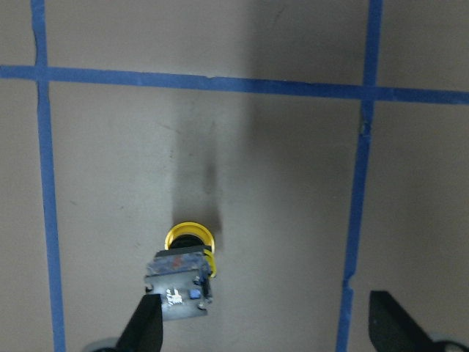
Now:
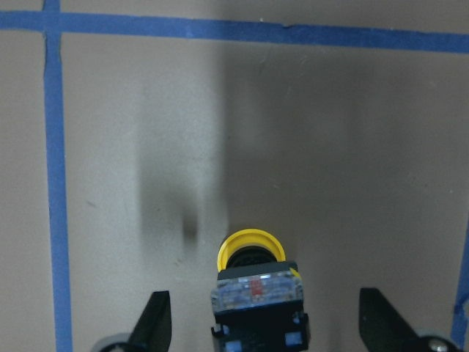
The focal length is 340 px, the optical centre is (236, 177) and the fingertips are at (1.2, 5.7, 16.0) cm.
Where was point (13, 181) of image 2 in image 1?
[17, 185]
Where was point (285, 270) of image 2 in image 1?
[199, 251]
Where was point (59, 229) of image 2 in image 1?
[51, 220]
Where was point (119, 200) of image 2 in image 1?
[93, 200]
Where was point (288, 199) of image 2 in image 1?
[215, 201]
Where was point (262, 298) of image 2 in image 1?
[177, 268]
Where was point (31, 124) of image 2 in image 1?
[28, 145]
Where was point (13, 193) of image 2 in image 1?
[17, 194]
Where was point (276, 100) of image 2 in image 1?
[203, 130]
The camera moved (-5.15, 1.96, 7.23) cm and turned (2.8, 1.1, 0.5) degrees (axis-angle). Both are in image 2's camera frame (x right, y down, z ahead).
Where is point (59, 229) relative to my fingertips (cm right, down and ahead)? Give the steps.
In image 1: (51, 220)
Lens distortion: small
Without the rotation = (51, 220) rotated by (-2.8, -1.1, -0.5) degrees = (41, 239)
Parallax in x = 41 − 59 = -18 px
Pixels from centre = 41 − 236 = -195 px
Depth = (focal length × move right − pixels from centre × move ahead) ÷ parallax = (340 × (-5.15) − (-195) × 7.23) ÷ (-18) = (-1751 − (-1409.85)) ÷ (-18) = -341.15 ÷ (-18) = 19.0 cm
Right of the camera = (x − centre x) × depth ÷ focal length = (59 − 236) × 19.0 ÷ 340 = -9.9 cm
Down from the camera = (y − centre y) × depth ÷ focal length = (229 − 177) × 19.0 ÷ 340 = 2.9 cm
Offset = (right, down, depth) − fingertips = (-9.9, 2.9, 19.0) − (1.2, 5.7, 16.0) = (-11.1, -2.8, 3.0) cm
Between the fingers? no
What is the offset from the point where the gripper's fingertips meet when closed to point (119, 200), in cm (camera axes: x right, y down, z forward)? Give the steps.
In image 1: (93, 200)
Lens distortion: small
Without the rotation = (93, 200) rotated by (-2.8, -1.1, -0.5) degrees = (85, 218)
Parallax in x = 85 − 119 = -34 px
Pixels from centre = 85 − 236 = -151 px
Depth = (focal length × move right − pixels from centre × move ahead) ÷ parallax = (340 × (-5.15) − (-151) × 7.23) ÷ (-34) = (-1751 − (-1091.73)) ÷ (-34) = -659.27 ÷ (-34) = 19.4 cm
Right of the camera = (x − centre x) × depth ÷ focal length = (119 − 236) × 19.4 ÷ 340 = -6.7 cm
Down from the camera = (y − centre y) × depth ÷ focal length = (200 − 177) × 19.4 ÷ 340 = 1.3 cm
Offset = (right, down, depth) − fingertips = (-6.7, 1.3, 19.4) − (1.2, 5.7, 16.0) = (-7.9, -4.4, 3.4) cm
Between the fingers? no
